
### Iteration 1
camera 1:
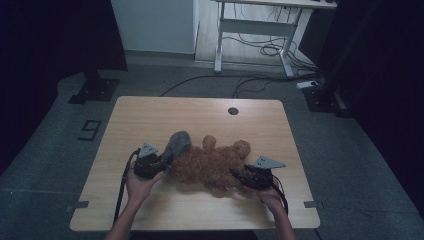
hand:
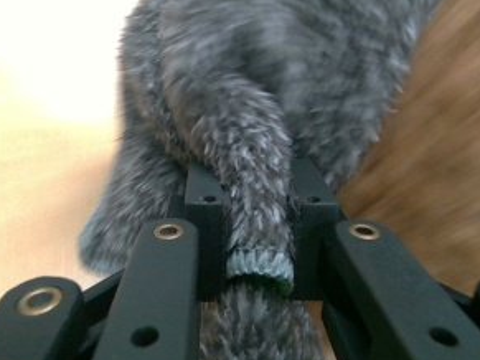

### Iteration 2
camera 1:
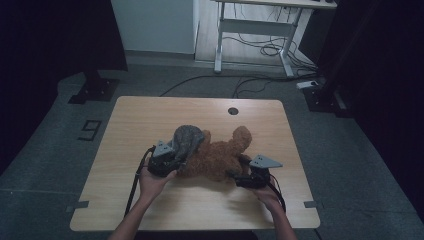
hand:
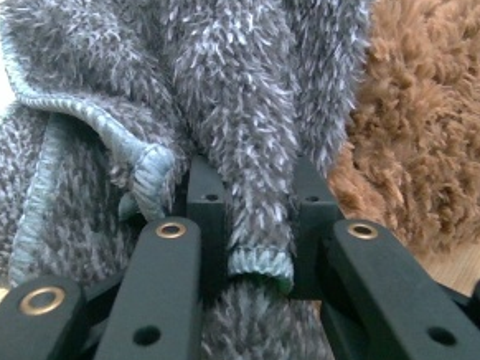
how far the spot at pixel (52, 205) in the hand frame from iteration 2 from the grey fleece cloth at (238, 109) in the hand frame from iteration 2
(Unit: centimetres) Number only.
5.7

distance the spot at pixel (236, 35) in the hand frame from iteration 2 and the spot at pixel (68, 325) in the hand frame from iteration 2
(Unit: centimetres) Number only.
7.8

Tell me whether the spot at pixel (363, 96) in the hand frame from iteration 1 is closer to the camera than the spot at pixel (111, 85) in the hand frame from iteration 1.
Yes

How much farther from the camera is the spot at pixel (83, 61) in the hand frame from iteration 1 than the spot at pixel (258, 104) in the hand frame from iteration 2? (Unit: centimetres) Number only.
16.6

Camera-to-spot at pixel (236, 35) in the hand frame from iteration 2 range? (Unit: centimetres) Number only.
9.6

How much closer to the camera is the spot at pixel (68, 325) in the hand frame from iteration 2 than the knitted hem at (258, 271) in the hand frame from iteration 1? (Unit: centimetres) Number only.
2.2

